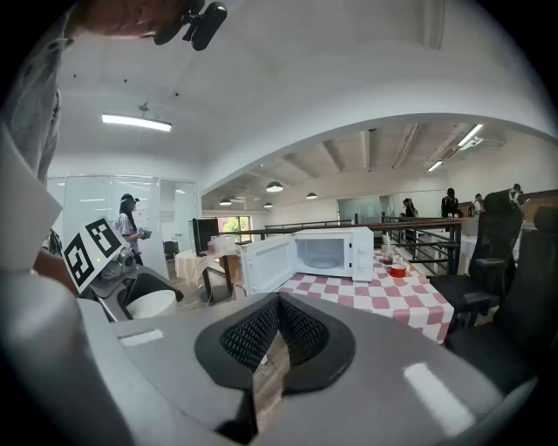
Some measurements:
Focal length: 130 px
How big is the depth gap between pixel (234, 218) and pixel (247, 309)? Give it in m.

5.24 metres.

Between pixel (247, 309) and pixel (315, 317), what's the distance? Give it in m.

0.04 metres.

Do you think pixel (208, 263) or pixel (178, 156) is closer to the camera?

Pixel (208, 263).

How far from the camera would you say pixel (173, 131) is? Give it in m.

2.23 metres.

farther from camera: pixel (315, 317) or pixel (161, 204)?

Pixel (161, 204).

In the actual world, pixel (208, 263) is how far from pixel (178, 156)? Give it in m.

2.86 metres.

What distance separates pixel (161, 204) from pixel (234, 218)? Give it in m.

3.04 metres.

